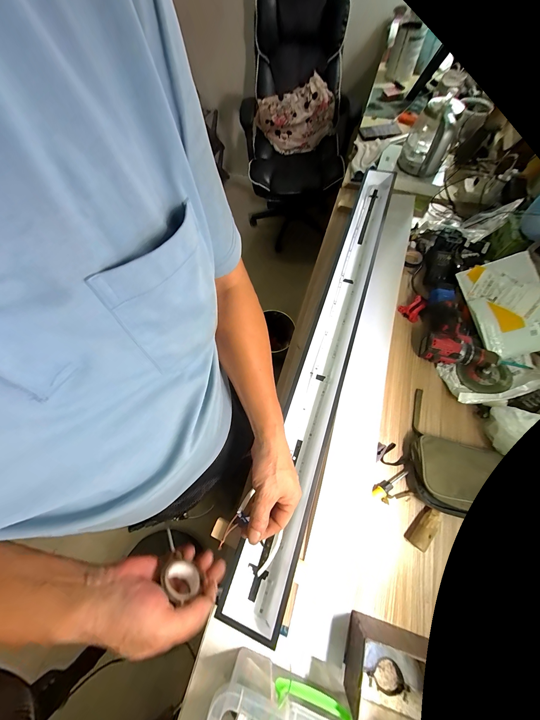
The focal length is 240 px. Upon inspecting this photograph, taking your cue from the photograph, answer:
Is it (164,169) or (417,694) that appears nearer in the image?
(164,169)

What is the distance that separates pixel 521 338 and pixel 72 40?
2.600 feet

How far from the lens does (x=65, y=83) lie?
0.109 metres

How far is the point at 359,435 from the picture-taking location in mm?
526

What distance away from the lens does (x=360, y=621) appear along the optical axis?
1.320 ft

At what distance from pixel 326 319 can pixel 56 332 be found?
1.856 ft

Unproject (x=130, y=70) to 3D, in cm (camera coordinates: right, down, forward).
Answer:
(-7.7, -15.9, 13.0)

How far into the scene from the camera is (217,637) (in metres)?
0.433

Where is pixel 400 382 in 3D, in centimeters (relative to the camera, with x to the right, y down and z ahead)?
(30.7, 5.4, 55.8)

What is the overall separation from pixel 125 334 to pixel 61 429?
0.074m

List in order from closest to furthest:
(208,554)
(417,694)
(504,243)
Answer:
(208,554)
(417,694)
(504,243)

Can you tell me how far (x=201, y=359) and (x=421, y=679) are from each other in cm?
59.6

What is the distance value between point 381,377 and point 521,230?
0.564 meters

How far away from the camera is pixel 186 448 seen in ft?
0.754

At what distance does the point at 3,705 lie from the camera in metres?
0.346

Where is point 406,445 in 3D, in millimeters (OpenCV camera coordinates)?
(295, 185, 512)

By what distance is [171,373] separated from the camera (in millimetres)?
221

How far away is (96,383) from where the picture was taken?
0.539 ft

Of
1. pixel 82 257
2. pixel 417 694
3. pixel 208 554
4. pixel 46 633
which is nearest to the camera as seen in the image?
pixel 82 257

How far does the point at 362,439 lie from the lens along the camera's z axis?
1.708ft

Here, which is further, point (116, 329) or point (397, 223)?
point (397, 223)

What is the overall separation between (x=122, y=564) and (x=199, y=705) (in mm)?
372
